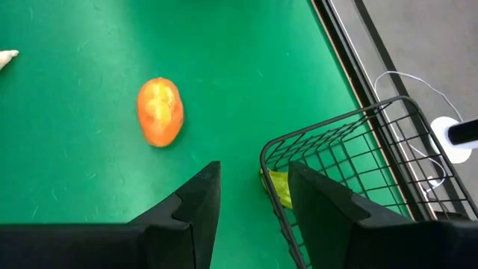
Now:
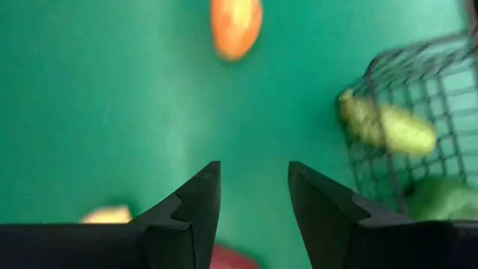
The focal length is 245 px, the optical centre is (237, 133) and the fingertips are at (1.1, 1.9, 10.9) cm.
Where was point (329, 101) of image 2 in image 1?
[253, 173]
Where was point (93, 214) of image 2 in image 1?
out of view
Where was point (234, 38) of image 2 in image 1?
[158, 130]
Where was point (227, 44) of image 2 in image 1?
[154, 134]
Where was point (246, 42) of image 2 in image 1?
[170, 132]
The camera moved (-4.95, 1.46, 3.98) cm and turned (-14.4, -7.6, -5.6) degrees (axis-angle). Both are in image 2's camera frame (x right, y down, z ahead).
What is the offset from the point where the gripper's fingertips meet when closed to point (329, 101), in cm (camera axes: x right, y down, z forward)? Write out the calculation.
In image 1: (253, 173)
Lens distortion: small
With the camera's turn undone = (253, 173) rotated by (14.4, 7.6, 5.6) degrees = (285, 114)
Disparity in x = 285 − 329 = -44 px
Pixels from centre = 285 − 237 = 48 px
Depth = (focal length × move right − pixels from centre × move ahead) ÷ disparity = (245 × (-4.95) − 48 × 3.98) ÷ (-44) = (-1212.75 − 191.04) ÷ (-44) = -1403.79 ÷ (-44) = 31.9 cm
Right of the camera = (x − centre x) × depth ÷ focal length = (329 − 237) × 31.9 ÷ 245 = 12.0 cm
Down from the camera = (y − centre y) × depth ÷ focal length = (101 − 133) × 31.9 ÷ 245 = -4.2 cm
From the fingertips = (right, down, depth) − fingertips = (12.0, -4.2, 31.9) − (1.1, 1.9, 10.9) = (10.9, -6.1, 21.0) cm
Between the fingers? no
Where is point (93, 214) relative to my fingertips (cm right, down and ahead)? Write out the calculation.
In image 1: out of view, so can't triangulate
Depth by eye ≈ 27.9 cm
Right of the camera ≈ -16.6 cm
Down from the camera ≈ 9.4 cm
From the fingertips = (right, down, depth) − fingertips = (-16.6, 9.4, 27.9) − (1.1, 1.9, 10.9) = (-17.7, 7.5, 17.0) cm
Between the fingers? no
